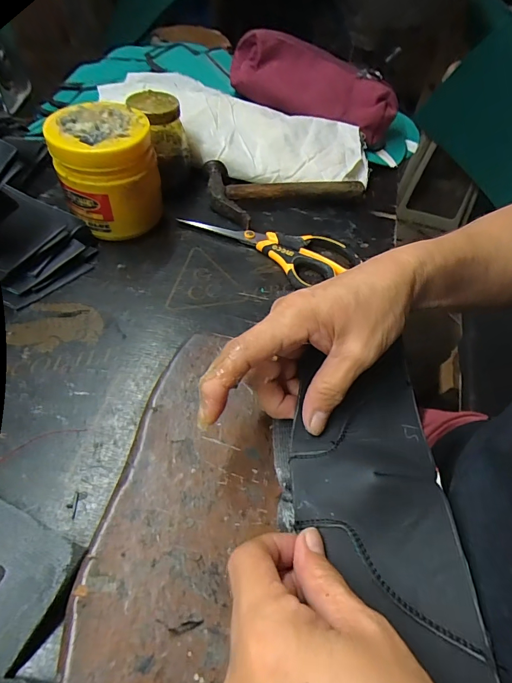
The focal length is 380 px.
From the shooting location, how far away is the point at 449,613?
7.19 inches

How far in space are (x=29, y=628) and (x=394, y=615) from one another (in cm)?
18.1

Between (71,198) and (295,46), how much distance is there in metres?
0.376

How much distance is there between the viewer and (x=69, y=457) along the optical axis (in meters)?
0.260

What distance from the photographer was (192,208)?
449 mm

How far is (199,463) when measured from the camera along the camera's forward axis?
24.5 cm

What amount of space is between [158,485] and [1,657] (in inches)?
4.11

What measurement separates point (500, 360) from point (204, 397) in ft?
1.819

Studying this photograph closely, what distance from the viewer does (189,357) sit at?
297 mm

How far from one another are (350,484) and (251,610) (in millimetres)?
85

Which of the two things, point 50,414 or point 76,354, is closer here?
point 50,414

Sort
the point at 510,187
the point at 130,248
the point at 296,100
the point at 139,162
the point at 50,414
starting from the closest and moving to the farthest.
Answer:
the point at 50,414 < the point at 139,162 < the point at 130,248 < the point at 296,100 < the point at 510,187

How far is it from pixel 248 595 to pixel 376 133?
1.802 ft

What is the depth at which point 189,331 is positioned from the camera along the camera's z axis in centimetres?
33.6

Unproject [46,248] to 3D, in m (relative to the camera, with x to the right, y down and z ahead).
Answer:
(-0.193, -0.085, 0.351)

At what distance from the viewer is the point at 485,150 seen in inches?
65.81

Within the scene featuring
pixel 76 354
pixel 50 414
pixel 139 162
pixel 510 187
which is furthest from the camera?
pixel 510 187

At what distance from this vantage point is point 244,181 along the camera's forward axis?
1.576 ft

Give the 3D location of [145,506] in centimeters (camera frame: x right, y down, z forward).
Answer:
(-6.6, 9.8, 22.7)

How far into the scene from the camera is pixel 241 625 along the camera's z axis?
14.9cm

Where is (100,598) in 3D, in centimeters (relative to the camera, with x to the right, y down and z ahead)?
(-8.1, 13.3, 19.8)

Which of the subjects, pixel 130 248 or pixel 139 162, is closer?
pixel 139 162
